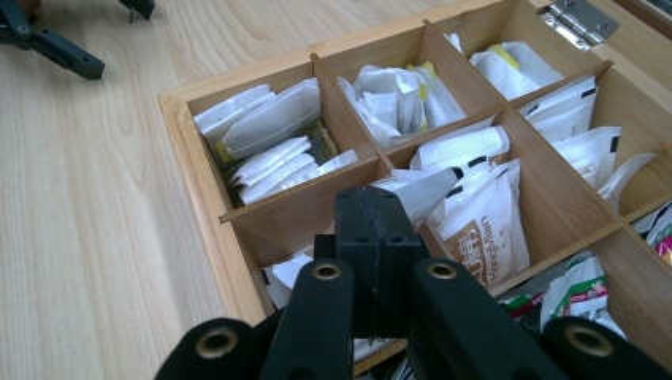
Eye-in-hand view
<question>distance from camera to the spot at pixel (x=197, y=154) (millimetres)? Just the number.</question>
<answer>150</answer>
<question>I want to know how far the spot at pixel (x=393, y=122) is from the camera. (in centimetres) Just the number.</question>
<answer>18.4</answer>
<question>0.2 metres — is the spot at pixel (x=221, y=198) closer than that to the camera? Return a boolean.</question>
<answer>True</answer>
